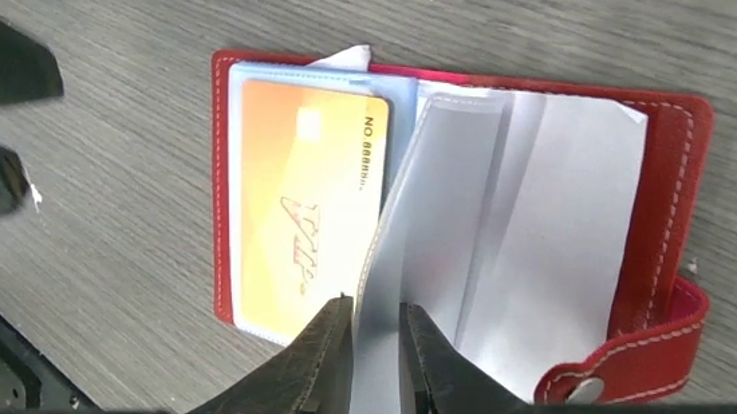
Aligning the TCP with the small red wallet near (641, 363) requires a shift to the right.
